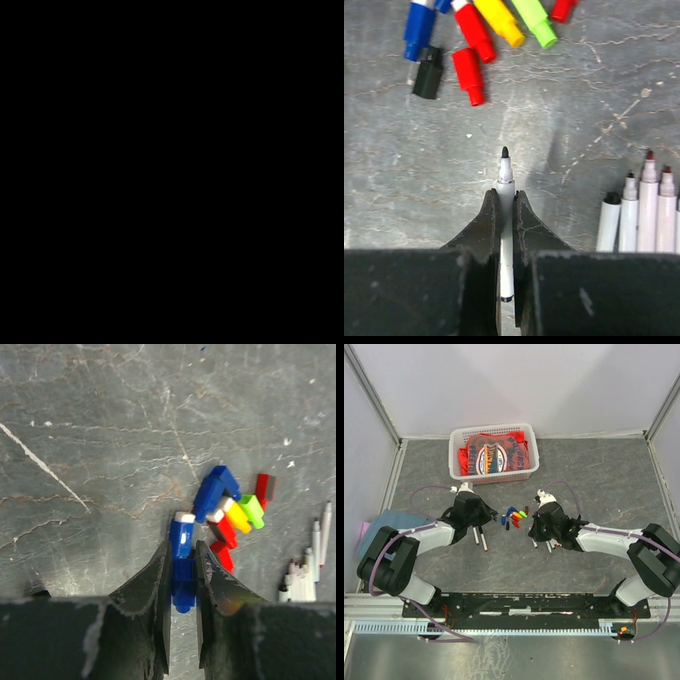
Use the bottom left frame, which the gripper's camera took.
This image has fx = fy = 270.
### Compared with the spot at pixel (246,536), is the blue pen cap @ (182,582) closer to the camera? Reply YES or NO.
YES

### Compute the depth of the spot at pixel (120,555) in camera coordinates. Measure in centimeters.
That's 17.6 centimeters.

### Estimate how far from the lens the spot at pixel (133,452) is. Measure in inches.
The camera is 6.7 inches from the spot at pixel (133,452).

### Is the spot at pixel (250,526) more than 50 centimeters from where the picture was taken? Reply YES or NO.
NO

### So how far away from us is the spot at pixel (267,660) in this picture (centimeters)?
3.0 centimeters, roughly.

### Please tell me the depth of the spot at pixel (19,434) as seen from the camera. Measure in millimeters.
Roughly 135 millimeters from the viewpoint.

